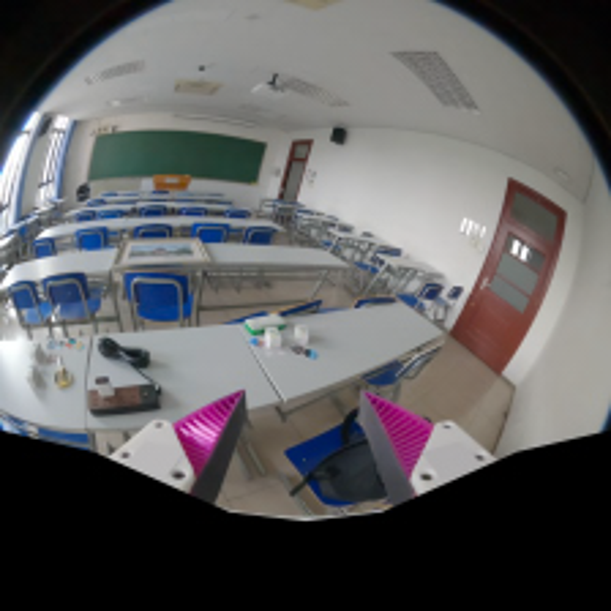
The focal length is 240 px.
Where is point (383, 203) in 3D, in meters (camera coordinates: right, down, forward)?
(1.518, -1.990, 4.226)

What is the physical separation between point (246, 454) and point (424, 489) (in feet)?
4.675

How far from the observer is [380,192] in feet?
13.865

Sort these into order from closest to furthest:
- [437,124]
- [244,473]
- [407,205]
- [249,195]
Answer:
[244,473] → [437,124] → [407,205] → [249,195]

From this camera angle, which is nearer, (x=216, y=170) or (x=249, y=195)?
(x=216, y=170)

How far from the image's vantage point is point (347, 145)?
461.6 cm

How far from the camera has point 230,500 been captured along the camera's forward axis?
860 mm

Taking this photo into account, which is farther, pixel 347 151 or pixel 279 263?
pixel 347 151

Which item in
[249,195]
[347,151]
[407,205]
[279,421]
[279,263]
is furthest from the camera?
[249,195]

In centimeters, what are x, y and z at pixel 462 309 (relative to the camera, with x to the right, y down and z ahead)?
(263.8, 8.5, 340.2)

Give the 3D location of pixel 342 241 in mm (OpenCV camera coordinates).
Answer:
(637, -1106, 4055)

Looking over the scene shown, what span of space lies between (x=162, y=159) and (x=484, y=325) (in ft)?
27.583

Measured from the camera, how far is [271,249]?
6.233 feet

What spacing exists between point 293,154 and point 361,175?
3.032 m

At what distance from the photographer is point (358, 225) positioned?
15.666 ft

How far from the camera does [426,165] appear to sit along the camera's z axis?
3334mm

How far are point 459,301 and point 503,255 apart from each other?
1.159 m

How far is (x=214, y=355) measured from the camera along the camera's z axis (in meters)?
0.741

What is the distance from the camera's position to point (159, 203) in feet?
8.369

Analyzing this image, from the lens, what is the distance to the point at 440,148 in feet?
9.891

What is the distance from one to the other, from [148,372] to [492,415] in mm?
3304

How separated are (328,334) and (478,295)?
3590mm

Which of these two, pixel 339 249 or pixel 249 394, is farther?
pixel 339 249
